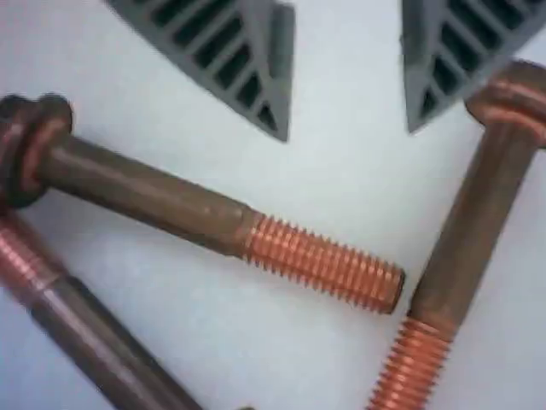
the point at [285, 352] depth from viewpoint (cm): 14.3
front-most of the point at [336, 21], the point at [359, 351]: point at [359, 351]
the point at [344, 127] depth (from camera) (cm): 16.3
